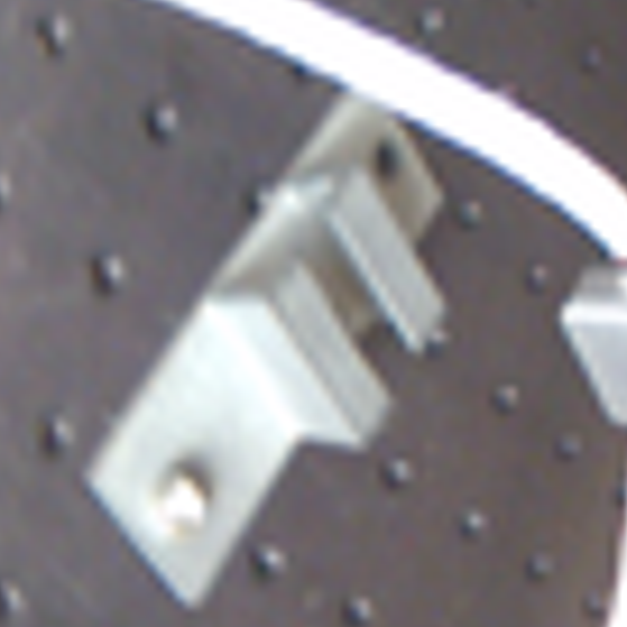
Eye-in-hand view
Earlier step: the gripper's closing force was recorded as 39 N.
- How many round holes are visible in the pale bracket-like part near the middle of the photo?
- Two holes
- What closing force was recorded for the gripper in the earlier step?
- The recorded closing force was 39 N.
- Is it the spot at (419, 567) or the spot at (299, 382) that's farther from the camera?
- The spot at (419, 567)
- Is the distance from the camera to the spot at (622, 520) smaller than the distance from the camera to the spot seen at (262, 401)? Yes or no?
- No
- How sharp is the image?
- The image is blurry and appears to be of low resolution.
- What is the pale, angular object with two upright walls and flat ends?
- A bracket-like fixture
